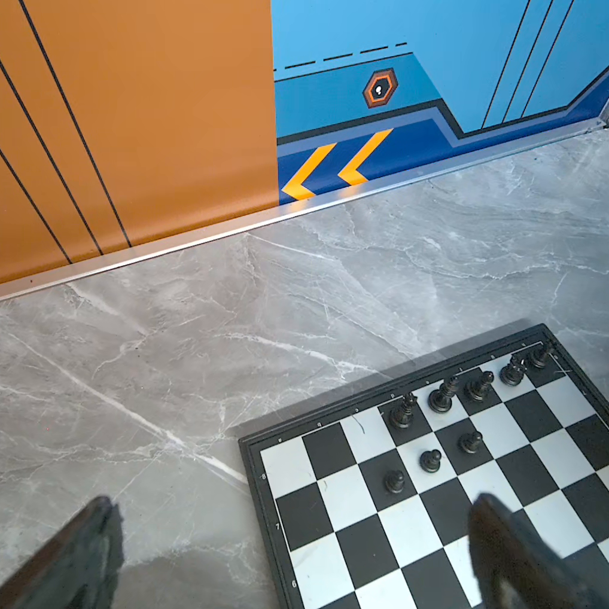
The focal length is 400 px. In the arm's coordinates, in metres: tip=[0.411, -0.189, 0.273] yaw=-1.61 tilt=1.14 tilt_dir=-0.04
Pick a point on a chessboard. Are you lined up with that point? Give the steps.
Chessboard: at (370, 473)
Where the gripper would land if lowered vertically: (288, 595)
Gap right in the image ≈ 0.066 m
Gap up in the image ≈ 0.075 m
Image right, in the arm's axes = (cos(yaw), sin(yaw)) = (cos(-1.61), sin(-1.61)) = (-0.039, -0.999)
Image up, in the arm's axes = (-sin(yaw), cos(yaw)) = (0.999, -0.039)
Move = gap right * image right + gap up * image up = 0.066 * (-0.039, -0.999) + 0.075 * (0.999, -0.039) = (0.072, -0.069) m
Target = tip + move = (0.411, -0.189) + (0.072, -0.069) = (0.483, -0.258) m
Distance to move = sqrt(0.072^2 + (-0.069)^2) = 0.100 m
Lined up (within 0.02 m)? 0.100 >= 0.02, so no
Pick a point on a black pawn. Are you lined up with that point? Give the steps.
Black pawn: at (430, 458)
Where the gripper would land if lowered vertically: (288, 595)
Gap right in the image ≈ 0.110 m
Gap up in the image ≈ 0.079 m
Image right, in the arm's axes = (cos(yaw), sin(yaw)) = (cos(-1.61), sin(-1.61)) = (-0.039, -0.999)
Image up, in the arm's axes = (-sin(yaw), cos(yaw)) = (0.999, -0.039)
Move = gap right * image right + gap up * image up = 0.110 * (-0.039, -0.999) + 0.079 * (0.999, -0.039) = (0.075, -0.113) m
Target = tip + move = (0.411, -0.189) + (0.075, -0.113) = (0.486, -0.302) m
Distance to move = sqrt(0.075^2 + (-0.113)^2) = 0.136 m
Lined up (within 0.02 m)? 0.136 >= 0.02, so no
